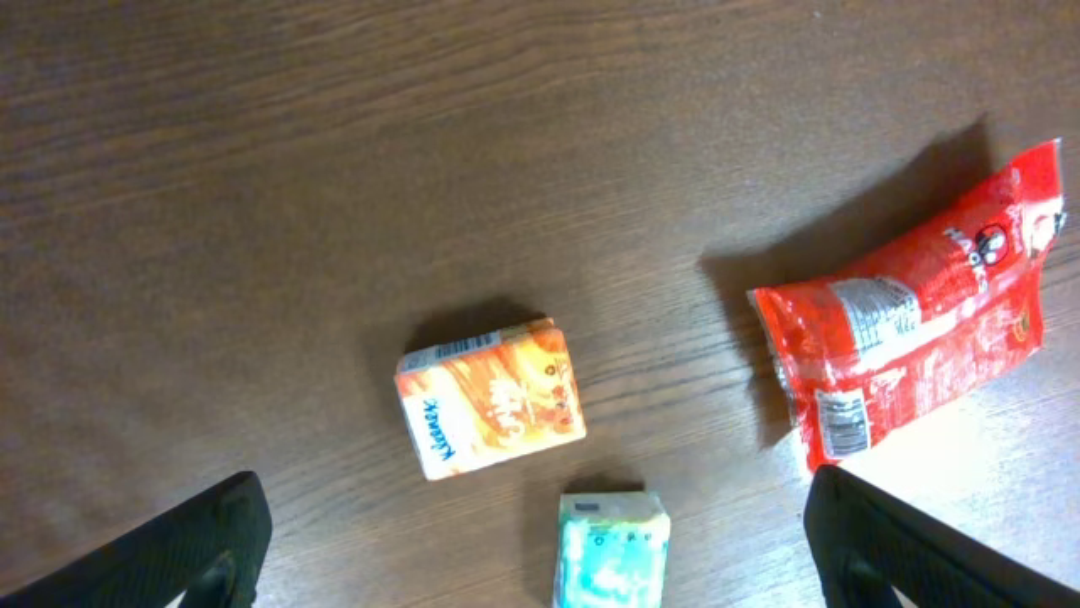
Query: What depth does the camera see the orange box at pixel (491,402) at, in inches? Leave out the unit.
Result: 9.4
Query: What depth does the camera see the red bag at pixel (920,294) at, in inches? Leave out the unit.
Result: 9.5
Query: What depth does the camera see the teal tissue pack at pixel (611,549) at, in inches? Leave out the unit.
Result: 10.4
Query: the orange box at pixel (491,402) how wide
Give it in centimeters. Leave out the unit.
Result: 7.5
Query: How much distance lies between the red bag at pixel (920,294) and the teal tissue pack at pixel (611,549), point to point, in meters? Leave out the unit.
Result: 0.183
